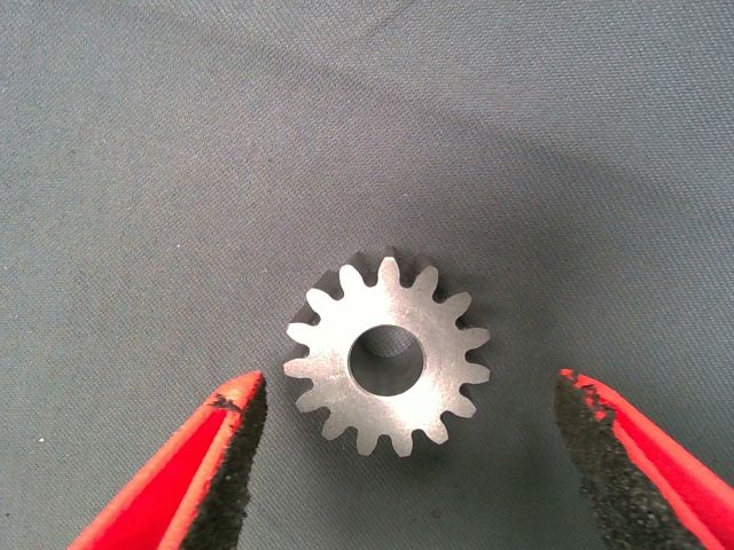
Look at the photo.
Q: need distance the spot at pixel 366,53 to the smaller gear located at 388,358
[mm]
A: 78mm.
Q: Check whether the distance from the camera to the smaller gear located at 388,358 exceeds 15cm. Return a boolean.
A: False
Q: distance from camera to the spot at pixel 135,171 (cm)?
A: 11.5cm.
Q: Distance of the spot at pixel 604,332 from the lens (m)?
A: 0.117m.
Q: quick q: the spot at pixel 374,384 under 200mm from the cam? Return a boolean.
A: True
